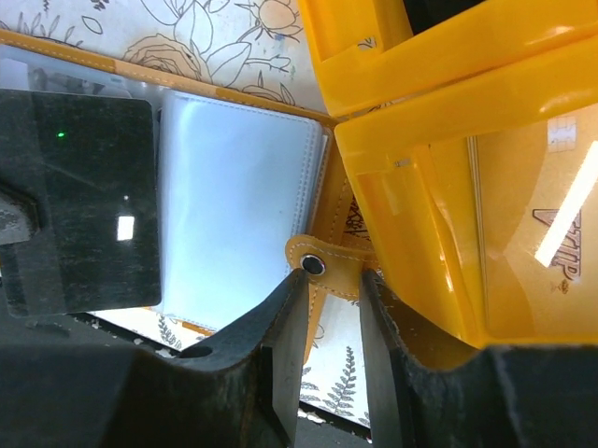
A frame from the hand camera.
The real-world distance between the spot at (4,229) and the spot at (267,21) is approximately 116 mm.
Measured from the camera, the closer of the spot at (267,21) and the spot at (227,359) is the spot at (227,359).
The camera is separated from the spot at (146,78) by 159 mm.
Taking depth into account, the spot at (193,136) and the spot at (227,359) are 107 mm apart.
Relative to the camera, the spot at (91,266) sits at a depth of 166 mm.
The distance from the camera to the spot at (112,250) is 166 mm.
